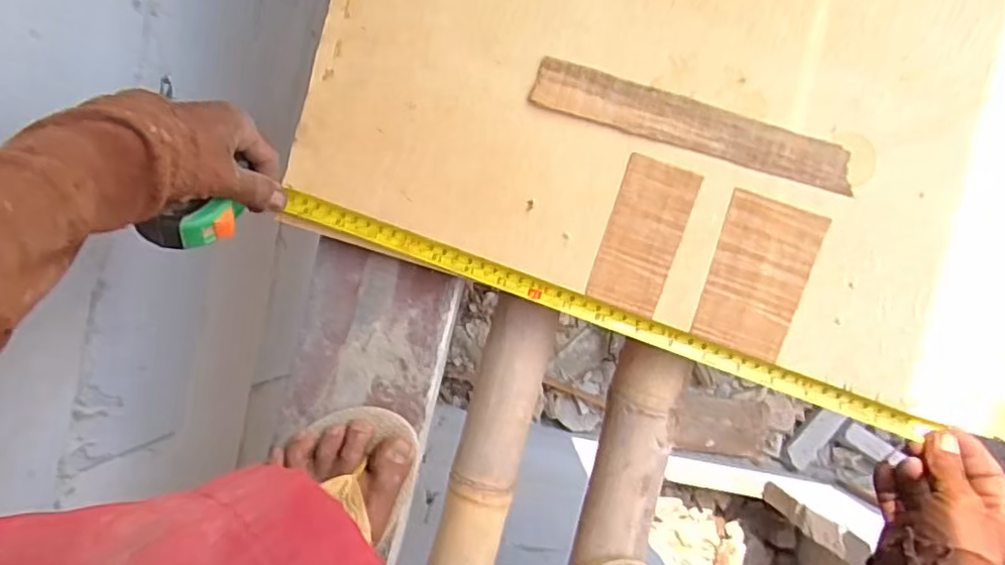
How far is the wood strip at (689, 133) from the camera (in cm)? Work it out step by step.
Edge pixels: (534, 78), (848, 174)
True span: about 22.8 cm
Apparent span = sqrt((848 - 534)^2 + (174 - 78)^2) = 328 px
Focal length: about 650 px
Distance from the camera = focal length * true span / apparent span = 650 * 22.8 / 328 = 45.2 cm
